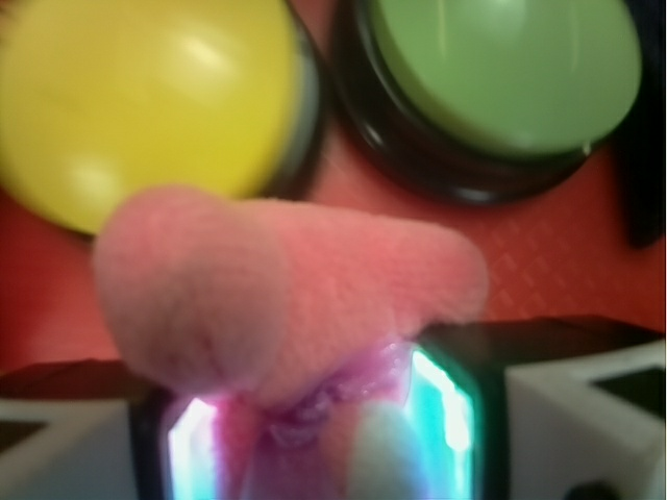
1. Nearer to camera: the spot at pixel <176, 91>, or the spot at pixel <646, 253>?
the spot at pixel <176, 91>
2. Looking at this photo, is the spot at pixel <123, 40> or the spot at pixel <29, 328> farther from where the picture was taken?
the spot at pixel <29, 328>
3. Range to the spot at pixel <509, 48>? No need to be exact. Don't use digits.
eight centimetres
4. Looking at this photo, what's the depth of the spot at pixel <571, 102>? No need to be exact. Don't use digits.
eight centimetres
